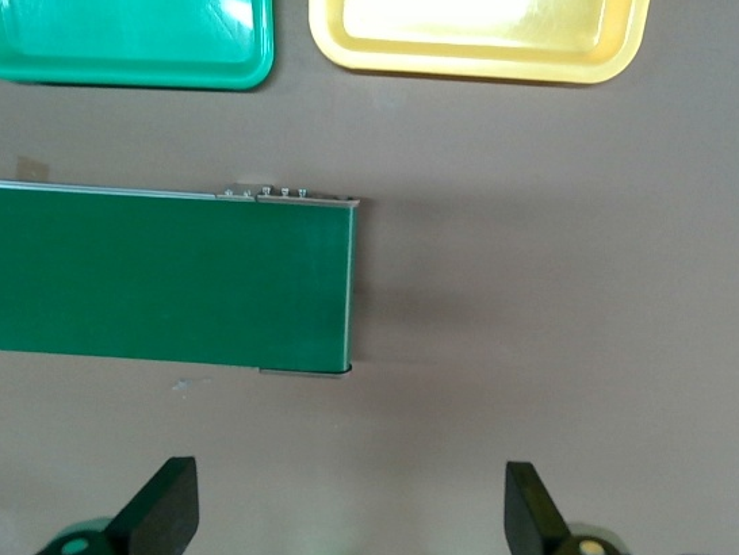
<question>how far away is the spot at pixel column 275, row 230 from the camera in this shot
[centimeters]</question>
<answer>43 cm.</answer>
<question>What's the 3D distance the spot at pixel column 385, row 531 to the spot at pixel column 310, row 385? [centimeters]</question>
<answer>21 cm.</answer>
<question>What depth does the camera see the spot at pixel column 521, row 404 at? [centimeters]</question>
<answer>55 cm.</answer>
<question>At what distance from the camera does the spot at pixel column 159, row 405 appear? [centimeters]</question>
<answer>58 cm.</answer>
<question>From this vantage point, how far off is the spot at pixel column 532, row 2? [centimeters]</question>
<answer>43 cm.</answer>
